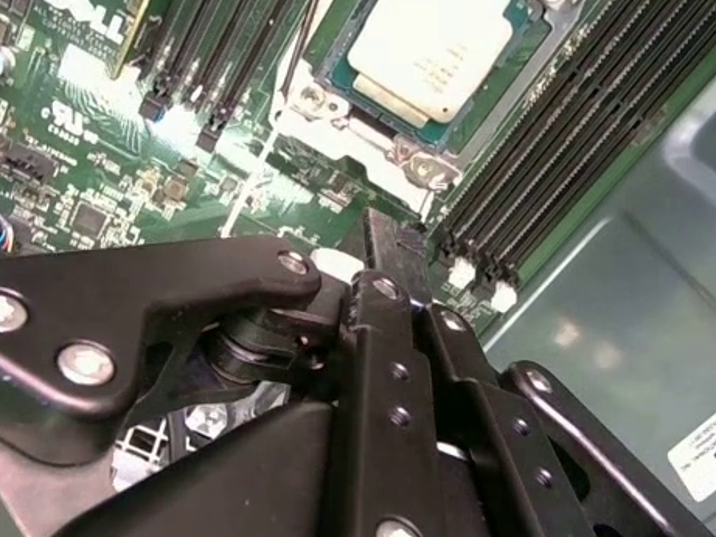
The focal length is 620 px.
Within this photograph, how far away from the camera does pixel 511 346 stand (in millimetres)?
248

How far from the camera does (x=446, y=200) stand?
0.773ft

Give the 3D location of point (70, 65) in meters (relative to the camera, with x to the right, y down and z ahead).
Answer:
(-0.098, -0.069, 0.206)

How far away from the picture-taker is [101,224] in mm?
235

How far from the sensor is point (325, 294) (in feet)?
0.411

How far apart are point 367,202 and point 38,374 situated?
7.05 inches

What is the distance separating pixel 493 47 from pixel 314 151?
0.070 m

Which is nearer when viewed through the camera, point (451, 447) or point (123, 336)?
point (123, 336)

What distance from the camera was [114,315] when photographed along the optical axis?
0.255ft

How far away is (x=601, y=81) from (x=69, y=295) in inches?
7.61

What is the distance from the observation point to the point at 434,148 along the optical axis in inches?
8.66

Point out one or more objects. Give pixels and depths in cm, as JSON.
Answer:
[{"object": "cpu", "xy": [440, 45], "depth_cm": 19.9}]

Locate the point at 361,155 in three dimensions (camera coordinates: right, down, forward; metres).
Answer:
(0.001, -0.039, 0.215)

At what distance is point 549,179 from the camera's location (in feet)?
0.749

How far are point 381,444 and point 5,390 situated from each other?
0.043 metres

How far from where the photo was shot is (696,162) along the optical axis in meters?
0.211

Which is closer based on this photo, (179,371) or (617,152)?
(179,371)
